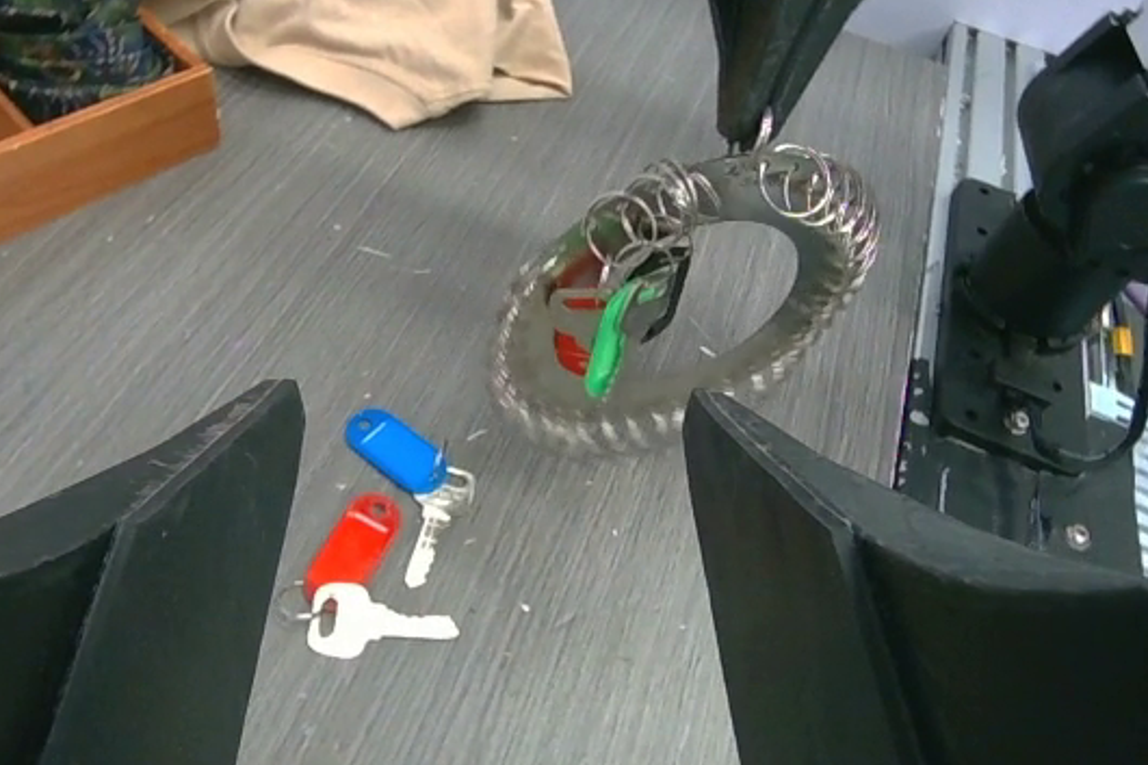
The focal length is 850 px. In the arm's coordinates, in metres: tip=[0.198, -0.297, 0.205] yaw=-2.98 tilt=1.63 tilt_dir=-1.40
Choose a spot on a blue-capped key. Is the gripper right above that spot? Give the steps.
Blue-capped key: at (412, 462)
Where the gripper would land: (435, 729)
Offset right in the image ≈ -0.015 m
Offset up in the image ≈ 0.100 m
Image right, in the arm's axes = (cos(yaw), sin(yaw)) = (cos(-2.98), sin(-2.98)) = (-0.987, -0.161)
Image up, in the arm's axes = (-sin(yaw), cos(yaw)) = (0.161, -0.987)
Move = offset right · image right + offset up · image up = -0.015 · (-0.987, -0.161) + 0.100 · (0.161, -0.987) = (0.031, -0.096) m
Target = tip + move = (0.198, -0.297) + (0.031, -0.096) = (0.229, -0.393) m
Length of the move = √(0.031² + (-0.096)²) = 0.101 m
Lined up (within 0.02 m)? 0.101 ≥ 0.02, so no
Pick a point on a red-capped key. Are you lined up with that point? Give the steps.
Red-capped key: at (356, 549)
Where the gripper would land: (435, 729)
Offset right in the image ≈ -0.034 m
Offset up in the image ≈ 0.061 m
Image right, in the arm's axes = (cos(yaw), sin(yaw)) = (cos(-2.98), sin(-2.98)) = (-0.987, -0.161)
Image up, in the arm's axes = (-sin(yaw), cos(yaw)) = (0.161, -0.987)
Move = offset right · image right + offset up · image up = -0.034 · (-0.987, -0.161) + 0.061 · (0.161, -0.987) = (0.043, -0.055) m
Target = tip + move = (0.198, -0.297) + (0.043, -0.055) = (0.241, -0.352) m
Length of the move = √(0.043² + (-0.055)²) = 0.070 m
Lined up (within 0.02 m)? 0.070 ≥ 0.02, so no
